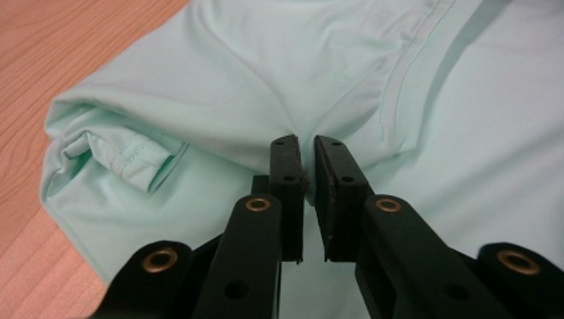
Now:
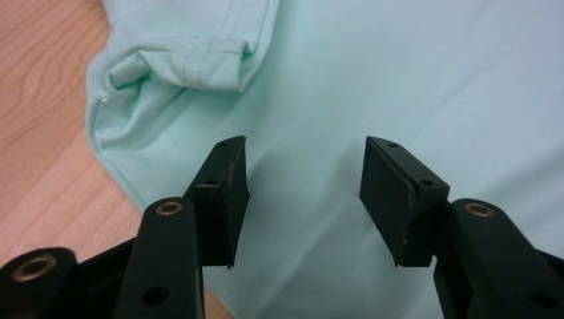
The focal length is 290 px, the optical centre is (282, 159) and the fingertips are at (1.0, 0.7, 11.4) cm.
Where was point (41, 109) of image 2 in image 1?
[10, 186]
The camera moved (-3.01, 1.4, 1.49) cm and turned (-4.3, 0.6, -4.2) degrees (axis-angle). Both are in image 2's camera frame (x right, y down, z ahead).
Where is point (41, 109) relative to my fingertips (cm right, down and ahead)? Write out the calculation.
In image 1: (10, 186)
Lens distortion: small
Without the rotation = (10, 186) rotated by (4.3, -0.6, 4.2) degrees = (4, 144)
Disparity in x = 4 - 41 = -37 px
Pixels from centre = 4 - 282 = -278 px
Depth = (focal length × move right - pixels from centre × move ahead) / disparity = (290 × (-3.01) - (-278) × 1.49) / (-37) = (-872.9 - (-414.22)) / (-37) = -458.68 / (-37) = 12.4 cm
Right of the camera = (x - centre x) × depth / focal length = (41 - 282) × 12.4 / 290 = -10.3 cm
Down from the camera = (y - centre y) × depth / focal length = (109 - 159) × 12.4 / 290 = -2.1 cm
Offset = (right, down, depth) - fingertips = (-10.3, -2.1, 12.4) - (1.0, 0.7, 11.4) = (-11.3, -2.8, 1.0) cm
Would closing now pinch that exact spot? no
